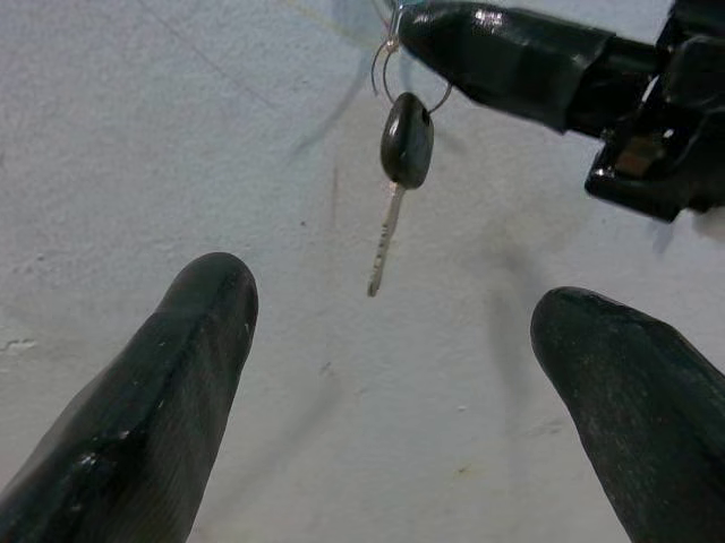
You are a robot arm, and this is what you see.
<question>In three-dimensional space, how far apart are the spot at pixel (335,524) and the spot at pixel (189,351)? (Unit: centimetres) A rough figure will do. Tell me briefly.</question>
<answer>I get 32 cm.</answer>
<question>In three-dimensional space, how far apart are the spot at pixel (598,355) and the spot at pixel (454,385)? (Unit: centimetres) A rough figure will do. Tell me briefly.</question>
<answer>I get 25 cm.</answer>
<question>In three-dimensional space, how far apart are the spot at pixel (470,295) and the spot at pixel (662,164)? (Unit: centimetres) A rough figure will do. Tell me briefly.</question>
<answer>I get 17 cm.</answer>
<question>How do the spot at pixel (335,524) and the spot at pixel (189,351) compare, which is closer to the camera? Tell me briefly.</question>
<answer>The nearer one is the spot at pixel (189,351).</answer>
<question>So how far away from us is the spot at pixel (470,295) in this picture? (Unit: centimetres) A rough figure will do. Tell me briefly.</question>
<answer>About 29 cm.</answer>
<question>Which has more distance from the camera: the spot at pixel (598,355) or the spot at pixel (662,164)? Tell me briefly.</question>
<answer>Looks like the spot at pixel (662,164).</answer>
